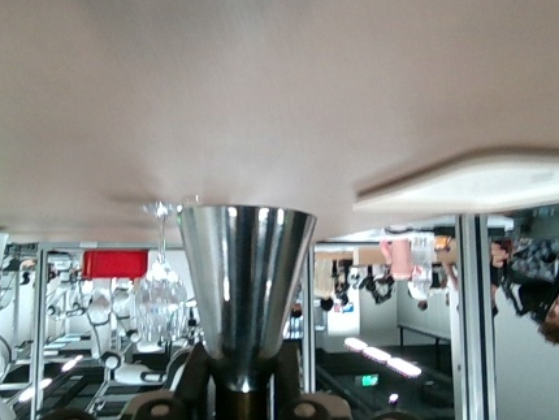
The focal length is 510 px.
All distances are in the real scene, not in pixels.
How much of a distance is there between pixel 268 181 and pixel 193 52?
0.334 m

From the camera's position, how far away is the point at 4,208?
0.796m

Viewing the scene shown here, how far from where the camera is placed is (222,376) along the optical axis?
0.135 meters

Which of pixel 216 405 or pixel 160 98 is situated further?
pixel 160 98

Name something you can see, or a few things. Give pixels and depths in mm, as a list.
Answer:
- cup (245,273): 127 mm

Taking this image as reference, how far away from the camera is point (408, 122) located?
1.057 feet

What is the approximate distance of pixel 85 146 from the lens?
374mm

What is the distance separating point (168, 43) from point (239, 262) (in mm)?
117

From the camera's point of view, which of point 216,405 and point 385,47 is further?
point 385,47

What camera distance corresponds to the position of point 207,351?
0.461 feet

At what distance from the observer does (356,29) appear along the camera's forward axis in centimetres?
19.4

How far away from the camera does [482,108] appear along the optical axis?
11.52 inches

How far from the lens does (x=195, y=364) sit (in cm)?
14.6

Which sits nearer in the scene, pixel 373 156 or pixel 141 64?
pixel 141 64

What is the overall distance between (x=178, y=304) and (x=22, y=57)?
585mm

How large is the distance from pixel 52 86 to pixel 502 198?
1.899 ft

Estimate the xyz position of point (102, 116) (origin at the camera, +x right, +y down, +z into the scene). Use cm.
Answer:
(-10.7, -5.7, 30.2)

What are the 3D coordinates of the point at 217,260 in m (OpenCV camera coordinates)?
(-0.016, 0.013, 0.128)
